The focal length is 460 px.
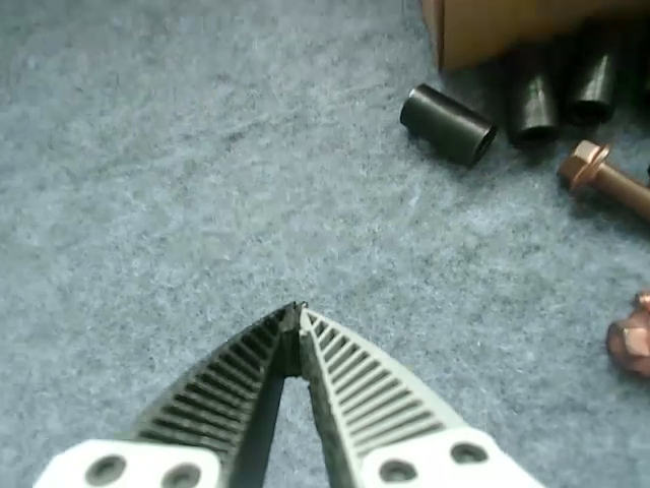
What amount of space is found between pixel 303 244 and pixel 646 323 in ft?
0.402

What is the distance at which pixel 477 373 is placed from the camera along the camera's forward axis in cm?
16.4

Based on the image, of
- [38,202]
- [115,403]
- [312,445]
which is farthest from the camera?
[38,202]

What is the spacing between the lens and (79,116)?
24.4 cm

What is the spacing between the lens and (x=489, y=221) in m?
0.176

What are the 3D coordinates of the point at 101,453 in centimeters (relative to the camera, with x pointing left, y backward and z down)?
(3.6, -7.3, 3.4)

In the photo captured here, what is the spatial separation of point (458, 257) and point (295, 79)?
0.112 m

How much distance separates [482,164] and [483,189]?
0.035 feet

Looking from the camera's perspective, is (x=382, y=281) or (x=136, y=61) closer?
(x=382, y=281)

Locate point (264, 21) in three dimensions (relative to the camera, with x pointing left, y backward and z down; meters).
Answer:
(0.030, -0.227, -0.109)

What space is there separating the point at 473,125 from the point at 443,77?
0.120 ft

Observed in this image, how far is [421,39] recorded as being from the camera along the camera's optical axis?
7.97 inches

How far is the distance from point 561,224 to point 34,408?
235 millimetres

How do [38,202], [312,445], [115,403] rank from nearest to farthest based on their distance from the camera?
[312,445] < [115,403] < [38,202]

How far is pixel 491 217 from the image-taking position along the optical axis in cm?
17.6

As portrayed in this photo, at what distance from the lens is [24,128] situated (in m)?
0.252

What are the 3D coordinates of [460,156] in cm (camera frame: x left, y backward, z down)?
(-5.1, -17.4, -3.3)

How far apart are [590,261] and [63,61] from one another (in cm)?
28.0

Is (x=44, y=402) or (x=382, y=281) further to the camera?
(x=44, y=402)

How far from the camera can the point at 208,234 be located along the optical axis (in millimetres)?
206

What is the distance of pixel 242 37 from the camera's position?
0.749ft

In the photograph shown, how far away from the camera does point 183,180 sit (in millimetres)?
217
